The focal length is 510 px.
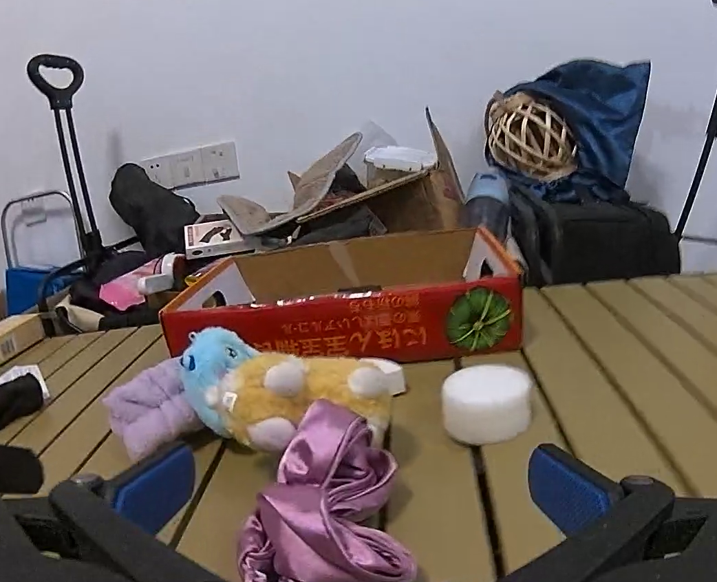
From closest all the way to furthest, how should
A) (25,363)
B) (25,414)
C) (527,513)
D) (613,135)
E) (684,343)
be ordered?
1. (527,513)
2. (684,343)
3. (25,414)
4. (25,363)
5. (613,135)

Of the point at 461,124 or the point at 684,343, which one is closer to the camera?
the point at 684,343

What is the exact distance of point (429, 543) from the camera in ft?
0.782

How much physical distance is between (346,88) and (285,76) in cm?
14.6

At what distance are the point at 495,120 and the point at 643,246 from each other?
0.425 m

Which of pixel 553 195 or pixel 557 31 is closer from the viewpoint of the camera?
pixel 553 195

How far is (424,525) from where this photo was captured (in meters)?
0.253

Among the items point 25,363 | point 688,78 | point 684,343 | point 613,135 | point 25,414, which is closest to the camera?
point 684,343

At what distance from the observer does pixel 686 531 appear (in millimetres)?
72

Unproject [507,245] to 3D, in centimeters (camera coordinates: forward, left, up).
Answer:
(72.7, -21.7, 6.9)

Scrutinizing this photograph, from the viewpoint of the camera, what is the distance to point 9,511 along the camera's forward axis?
2.63 inches

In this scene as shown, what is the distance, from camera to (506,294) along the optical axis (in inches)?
16.66

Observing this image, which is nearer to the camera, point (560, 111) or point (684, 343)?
point (684, 343)

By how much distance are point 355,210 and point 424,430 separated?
482 millimetres

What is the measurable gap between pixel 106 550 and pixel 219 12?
4.206 feet

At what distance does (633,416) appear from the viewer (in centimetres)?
31.1

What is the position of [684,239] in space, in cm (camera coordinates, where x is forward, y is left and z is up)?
(104.8, -78.1, 13.8)

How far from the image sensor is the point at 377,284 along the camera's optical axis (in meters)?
0.665

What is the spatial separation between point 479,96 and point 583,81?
0.256 metres

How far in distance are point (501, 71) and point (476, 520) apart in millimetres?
1069

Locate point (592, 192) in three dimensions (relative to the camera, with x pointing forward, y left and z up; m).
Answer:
(0.906, -0.451, 0.197)

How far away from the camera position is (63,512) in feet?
0.237

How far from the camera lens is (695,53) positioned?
998 mm
